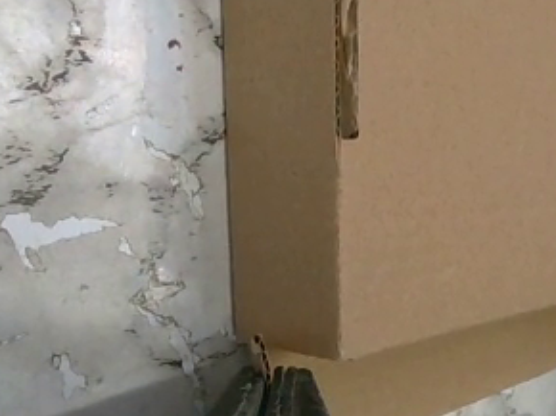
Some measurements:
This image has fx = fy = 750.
pixel (242, 196) distance from viewpoint (inches) = 6.1
depth gap pixel (543, 98) vs pixel (0, 75) (inches) = 2.1
measured depth of pixel (321, 114) (inches) = 5.5
nearer item, pixel (200, 35) vs pixel (549, 62) = pixel (200, 35)
estimated depth of pixel (52, 169) (inches) = 5.2
